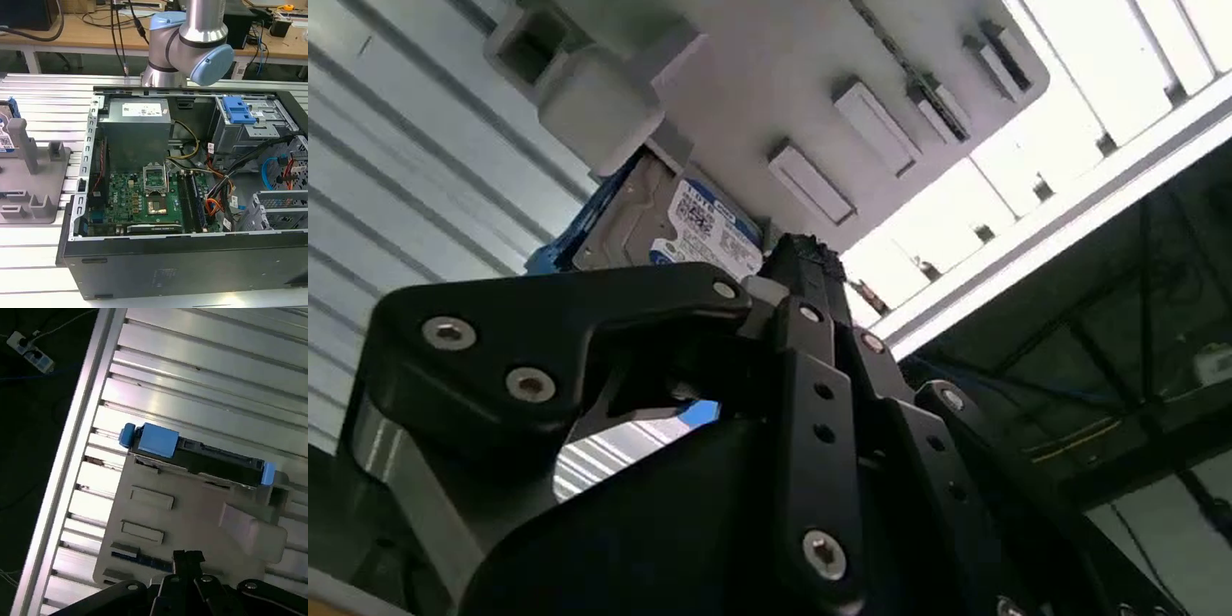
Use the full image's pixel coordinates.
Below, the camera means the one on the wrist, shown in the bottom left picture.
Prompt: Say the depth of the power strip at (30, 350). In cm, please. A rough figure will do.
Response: 120 centimetres

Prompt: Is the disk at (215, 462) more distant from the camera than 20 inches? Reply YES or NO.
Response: NO

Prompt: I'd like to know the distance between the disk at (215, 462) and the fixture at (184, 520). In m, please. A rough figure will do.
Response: 0.16 metres

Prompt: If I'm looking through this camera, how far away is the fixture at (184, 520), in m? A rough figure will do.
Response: 0.33 metres

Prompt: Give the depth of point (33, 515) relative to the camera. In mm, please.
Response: 1208 millimetres

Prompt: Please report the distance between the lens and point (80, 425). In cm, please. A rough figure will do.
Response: 36 centimetres

